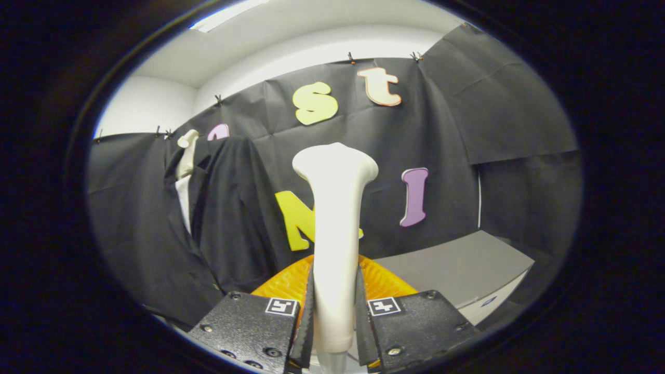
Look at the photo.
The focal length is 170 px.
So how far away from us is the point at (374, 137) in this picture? About 63.6 centimetres.
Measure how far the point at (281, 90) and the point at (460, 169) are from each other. About 96.1 centimetres apart.
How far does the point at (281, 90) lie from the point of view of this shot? Somewhere near 66.4 centimetres.
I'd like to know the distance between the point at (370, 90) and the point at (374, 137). My estimate is 26.1 centimetres.
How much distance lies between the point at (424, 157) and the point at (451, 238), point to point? Looks like 46.5 centimetres.
